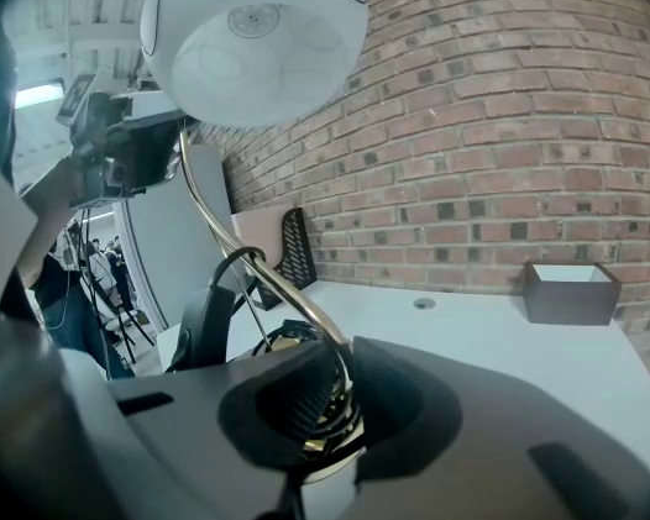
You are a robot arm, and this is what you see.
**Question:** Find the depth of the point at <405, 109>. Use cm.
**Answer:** Depth: 36.5cm.

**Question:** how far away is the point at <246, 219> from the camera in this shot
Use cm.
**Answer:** About 57.9cm.

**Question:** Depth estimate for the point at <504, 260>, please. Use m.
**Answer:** 0.340m, roughly.

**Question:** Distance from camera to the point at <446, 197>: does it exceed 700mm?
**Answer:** nope

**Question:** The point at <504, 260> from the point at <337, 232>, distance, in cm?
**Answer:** I get 50.7cm.

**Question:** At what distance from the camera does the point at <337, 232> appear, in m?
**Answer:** Somewhere near 0.642m.

